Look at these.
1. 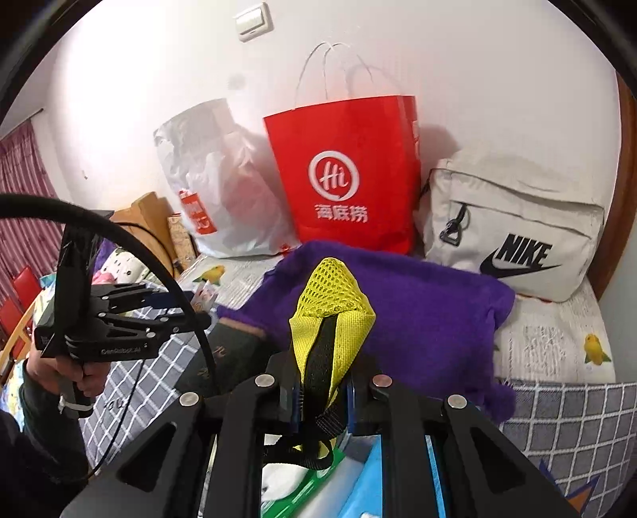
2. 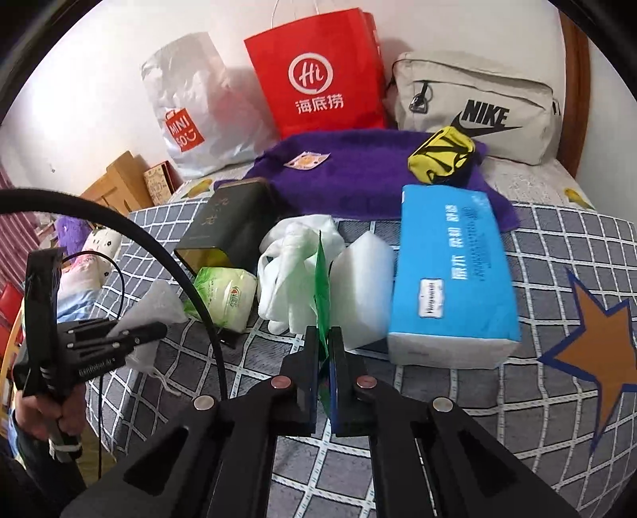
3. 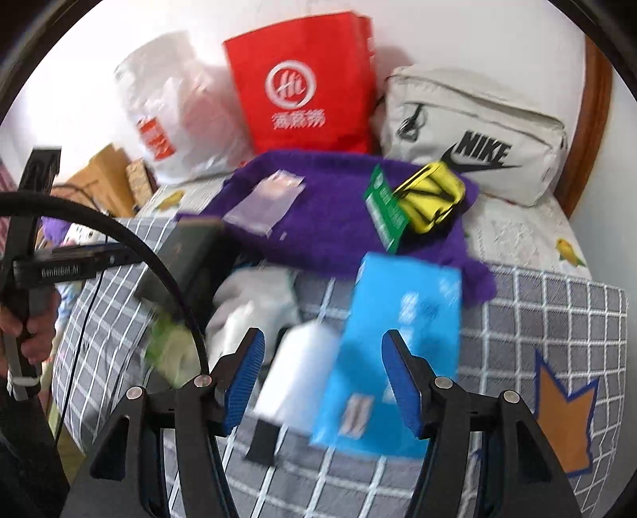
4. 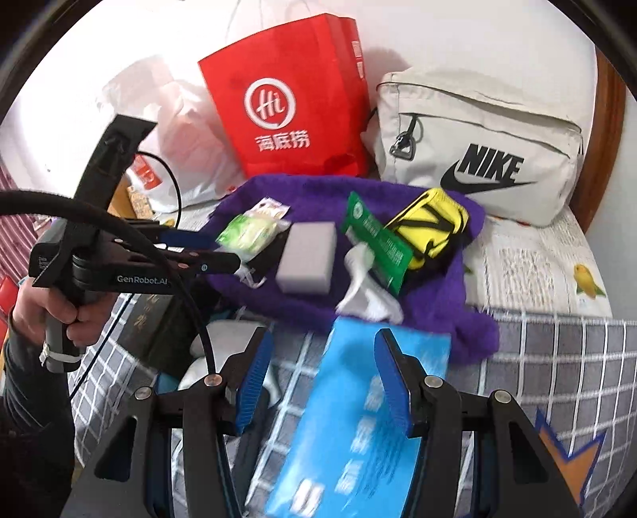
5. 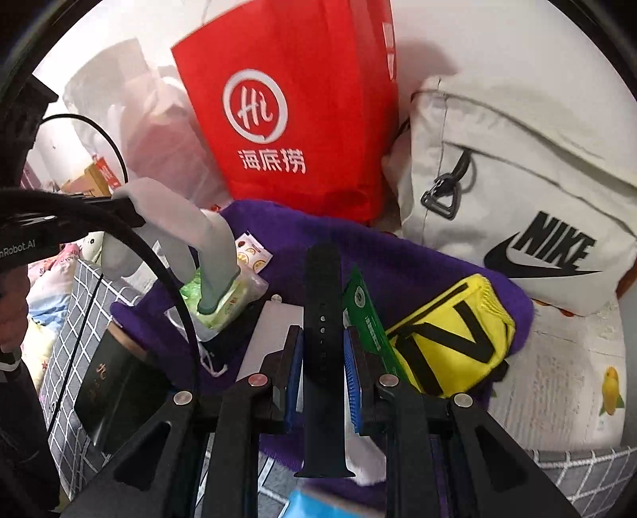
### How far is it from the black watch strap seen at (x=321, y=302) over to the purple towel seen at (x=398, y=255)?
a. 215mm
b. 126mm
b.

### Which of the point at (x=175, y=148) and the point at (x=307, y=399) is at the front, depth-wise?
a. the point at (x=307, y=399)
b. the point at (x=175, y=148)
a.

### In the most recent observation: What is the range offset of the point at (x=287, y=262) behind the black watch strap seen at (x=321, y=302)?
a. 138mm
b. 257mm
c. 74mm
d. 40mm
a.

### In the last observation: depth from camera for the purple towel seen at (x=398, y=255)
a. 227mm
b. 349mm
a.

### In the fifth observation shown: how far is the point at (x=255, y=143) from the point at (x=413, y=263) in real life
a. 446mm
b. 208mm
b.

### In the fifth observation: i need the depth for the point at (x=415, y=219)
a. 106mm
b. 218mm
b.

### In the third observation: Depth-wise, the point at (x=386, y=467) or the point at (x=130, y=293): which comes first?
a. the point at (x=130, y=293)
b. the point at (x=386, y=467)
b.

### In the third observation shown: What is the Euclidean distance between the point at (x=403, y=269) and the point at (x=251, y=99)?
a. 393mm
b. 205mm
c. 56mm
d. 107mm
a.

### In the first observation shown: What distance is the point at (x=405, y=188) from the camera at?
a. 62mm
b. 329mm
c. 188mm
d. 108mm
b.

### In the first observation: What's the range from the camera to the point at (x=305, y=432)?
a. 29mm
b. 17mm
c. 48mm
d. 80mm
d.

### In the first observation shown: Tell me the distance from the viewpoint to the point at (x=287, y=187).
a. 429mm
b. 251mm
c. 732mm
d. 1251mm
a.

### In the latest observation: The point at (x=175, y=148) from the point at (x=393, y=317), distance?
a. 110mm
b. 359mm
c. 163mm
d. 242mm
b.

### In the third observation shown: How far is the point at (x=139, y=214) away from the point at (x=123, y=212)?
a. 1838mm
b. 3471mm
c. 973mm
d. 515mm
d.

